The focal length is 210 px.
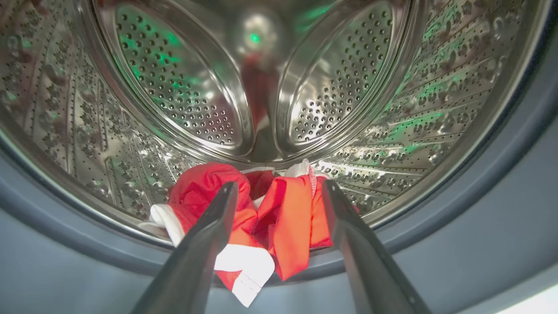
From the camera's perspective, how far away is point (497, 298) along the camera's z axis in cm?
9.3

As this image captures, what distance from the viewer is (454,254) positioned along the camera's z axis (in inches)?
4.60

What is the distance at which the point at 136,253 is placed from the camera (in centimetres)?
17.0
